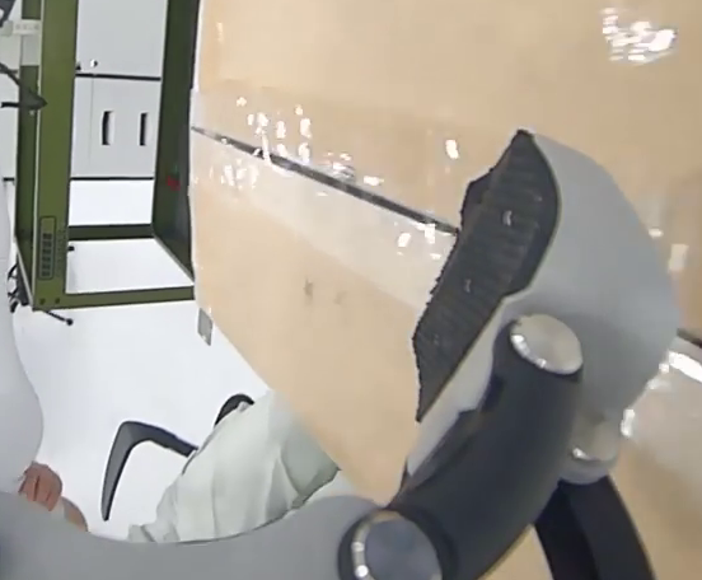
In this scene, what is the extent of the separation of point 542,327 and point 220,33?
29.0cm

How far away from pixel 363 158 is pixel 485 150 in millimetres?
59

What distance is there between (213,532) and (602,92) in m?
0.876

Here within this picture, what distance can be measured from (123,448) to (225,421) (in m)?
0.269

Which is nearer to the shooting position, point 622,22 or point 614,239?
point 614,239

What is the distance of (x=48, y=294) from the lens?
3.019ft

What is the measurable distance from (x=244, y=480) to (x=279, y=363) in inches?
24.55

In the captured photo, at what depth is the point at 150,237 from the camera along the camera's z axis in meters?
1.319

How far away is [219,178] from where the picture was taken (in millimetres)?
343

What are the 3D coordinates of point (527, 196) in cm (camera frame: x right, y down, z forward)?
(2.3, -1.3, 8.9)

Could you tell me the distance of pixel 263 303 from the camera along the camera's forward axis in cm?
31.9

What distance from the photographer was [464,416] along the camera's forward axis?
7.8 cm

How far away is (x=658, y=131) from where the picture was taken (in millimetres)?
144

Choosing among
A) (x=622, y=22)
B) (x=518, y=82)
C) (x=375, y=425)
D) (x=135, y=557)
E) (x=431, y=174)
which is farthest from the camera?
(x=375, y=425)

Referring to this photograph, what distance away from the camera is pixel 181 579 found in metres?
0.061

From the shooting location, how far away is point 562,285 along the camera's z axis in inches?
3.31

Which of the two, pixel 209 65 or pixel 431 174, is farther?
pixel 209 65

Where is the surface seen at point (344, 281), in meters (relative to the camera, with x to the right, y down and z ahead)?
(-0.005, -0.003, 0.256)

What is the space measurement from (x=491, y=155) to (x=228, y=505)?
81.3 cm

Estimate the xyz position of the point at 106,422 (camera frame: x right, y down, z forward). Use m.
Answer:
(-1.324, 0.741, 3.297)

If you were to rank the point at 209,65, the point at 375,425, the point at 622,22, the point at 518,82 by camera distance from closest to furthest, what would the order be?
the point at 622,22 < the point at 518,82 < the point at 375,425 < the point at 209,65

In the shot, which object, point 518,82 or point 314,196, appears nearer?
point 518,82

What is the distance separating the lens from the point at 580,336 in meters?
0.086
